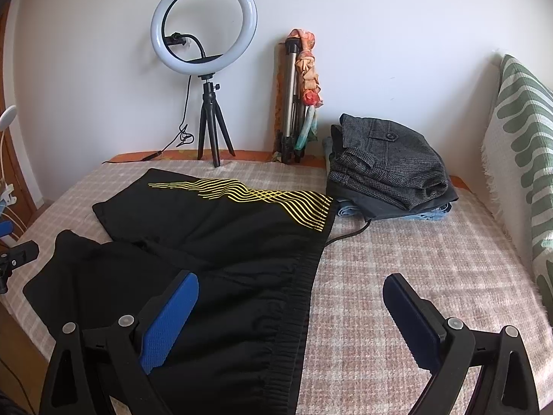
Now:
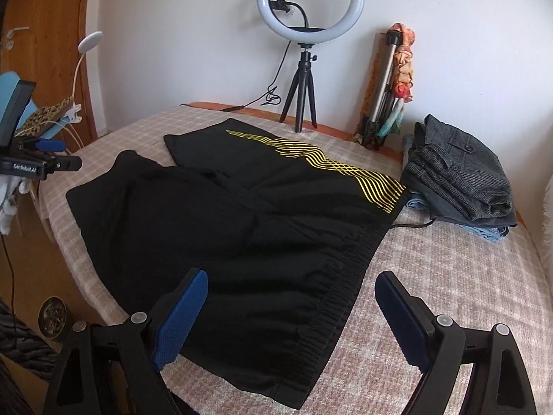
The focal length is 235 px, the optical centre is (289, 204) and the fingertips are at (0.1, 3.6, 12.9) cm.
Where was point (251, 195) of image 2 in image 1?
[182, 255]
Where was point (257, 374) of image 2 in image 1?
out of view
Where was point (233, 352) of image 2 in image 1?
[209, 410]
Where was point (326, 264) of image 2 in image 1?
[268, 307]
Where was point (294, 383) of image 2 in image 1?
out of view
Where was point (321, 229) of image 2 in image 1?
[255, 272]
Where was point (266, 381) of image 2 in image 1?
out of view
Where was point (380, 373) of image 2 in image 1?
[352, 389]
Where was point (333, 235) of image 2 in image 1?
[268, 275]
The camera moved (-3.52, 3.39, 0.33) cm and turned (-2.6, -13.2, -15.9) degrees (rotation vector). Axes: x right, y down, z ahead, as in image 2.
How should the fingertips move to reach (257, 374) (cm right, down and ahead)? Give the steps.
Same point in image 1: out of view, so can't triangulate
Depth by eye ≈ 14.5 cm
Right of the camera ≈ -2.5 cm
Down from the camera ≈ 13.1 cm
From the fingertips = (right, down, depth) - fingertips = (-2.5, 13.1, 14.5) - (0.1, 3.6, 12.9) = (-2.6, 9.5, 1.6) cm
Would closing now pinch that exact spot? no
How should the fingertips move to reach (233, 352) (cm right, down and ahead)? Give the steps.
Same point in image 1: (209, 410)
Lens distortion: too large to triangulate
Depth by eye ≈ 16.2 cm
Right of the camera ≈ -4.7 cm
Down from the camera ≈ 12.2 cm
From the fingertips = (right, down, depth) - fingertips = (-4.7, 12.2, 16.2) - (0.1, 3.6, 12.9) = (-4.8, 8.6, 3.3) cm
Would closing now pinch that exact spot? no
